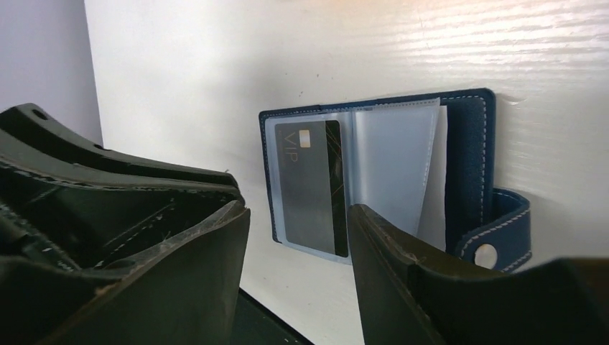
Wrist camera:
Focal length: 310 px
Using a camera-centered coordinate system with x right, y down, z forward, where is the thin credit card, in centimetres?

[0.5, -1.7, 19.9]

